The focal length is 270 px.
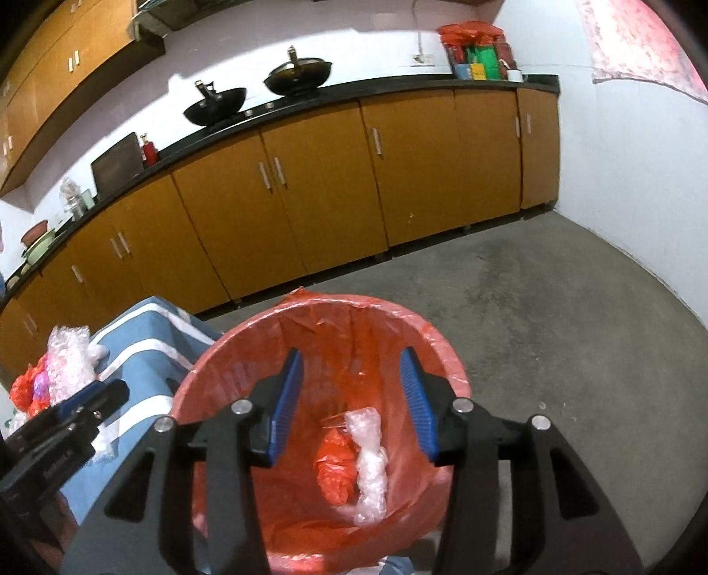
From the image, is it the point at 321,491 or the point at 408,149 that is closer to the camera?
the point at 321,491

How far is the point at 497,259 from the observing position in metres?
1.080

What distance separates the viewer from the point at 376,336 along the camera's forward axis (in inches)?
11.82

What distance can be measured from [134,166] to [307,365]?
5.364 ft

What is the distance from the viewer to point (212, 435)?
0.063 metres

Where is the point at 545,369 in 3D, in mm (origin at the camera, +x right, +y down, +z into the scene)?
(571, 241, 628)

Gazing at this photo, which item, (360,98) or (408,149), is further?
(408,149)

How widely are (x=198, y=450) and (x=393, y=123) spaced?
3.599ft

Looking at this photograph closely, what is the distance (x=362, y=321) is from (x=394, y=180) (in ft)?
2.907

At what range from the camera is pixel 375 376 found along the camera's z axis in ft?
1.096

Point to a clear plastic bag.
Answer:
(371, 465)

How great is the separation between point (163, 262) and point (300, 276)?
2.077ft

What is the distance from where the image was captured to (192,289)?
1082mm

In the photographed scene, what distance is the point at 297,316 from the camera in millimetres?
314

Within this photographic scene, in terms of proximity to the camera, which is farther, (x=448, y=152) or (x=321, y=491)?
(x=448, y=152)

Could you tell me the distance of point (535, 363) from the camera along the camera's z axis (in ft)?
2.162

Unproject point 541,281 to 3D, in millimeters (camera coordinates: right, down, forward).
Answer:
(761, -26, 905)

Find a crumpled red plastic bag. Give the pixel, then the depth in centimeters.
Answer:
[334, 469], 32.7 centimeters

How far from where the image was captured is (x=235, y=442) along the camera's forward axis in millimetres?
61
